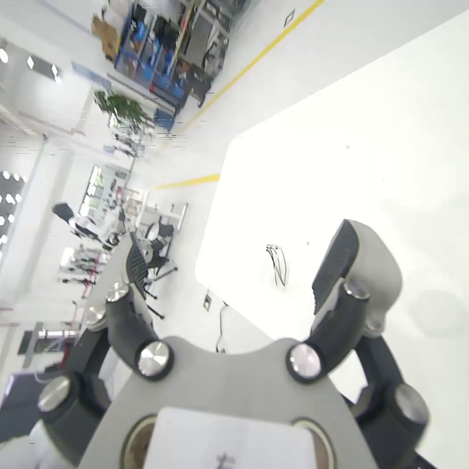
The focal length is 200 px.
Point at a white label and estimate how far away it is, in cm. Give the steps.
Location: (188, 439)
Opposite edges: (152, 438), (312, 438)
Size in the image = 312 − 152 = 160 px
Real size ≈ 3.5 cm
Depth = focal length × real size ÷ size in the image = 200 × 3.5 ÷ 160 = 4.4 cm
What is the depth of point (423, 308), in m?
0.245
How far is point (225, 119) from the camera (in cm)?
270.8
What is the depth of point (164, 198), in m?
4.042
